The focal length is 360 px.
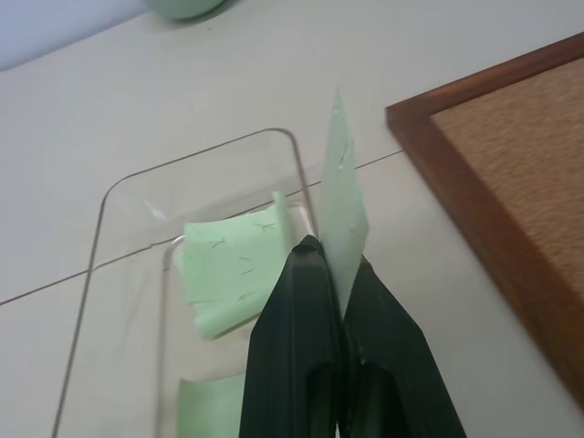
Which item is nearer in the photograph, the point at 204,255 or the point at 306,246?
the point at 306,246

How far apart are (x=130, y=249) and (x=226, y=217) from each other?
0.224ft

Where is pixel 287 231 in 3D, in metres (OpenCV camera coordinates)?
(-0.003, 0.005, 0.201)

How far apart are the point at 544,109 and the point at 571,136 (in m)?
0.025

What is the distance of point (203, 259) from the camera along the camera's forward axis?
20.6 centimetres

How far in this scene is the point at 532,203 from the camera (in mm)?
168

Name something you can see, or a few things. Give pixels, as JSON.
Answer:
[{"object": "green note", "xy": [343, 219]}]

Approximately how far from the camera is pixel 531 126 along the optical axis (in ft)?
0.636

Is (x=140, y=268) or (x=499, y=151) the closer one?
(x=499, y=151)

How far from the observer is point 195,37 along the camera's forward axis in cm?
40.6

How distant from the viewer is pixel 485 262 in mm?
163

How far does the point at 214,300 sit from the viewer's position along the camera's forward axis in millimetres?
190

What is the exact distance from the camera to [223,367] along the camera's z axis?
0.570ft

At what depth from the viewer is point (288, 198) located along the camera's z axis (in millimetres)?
226

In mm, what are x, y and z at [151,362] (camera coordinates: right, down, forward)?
(-74, 73, 186)

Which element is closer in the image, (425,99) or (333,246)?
(333,246)
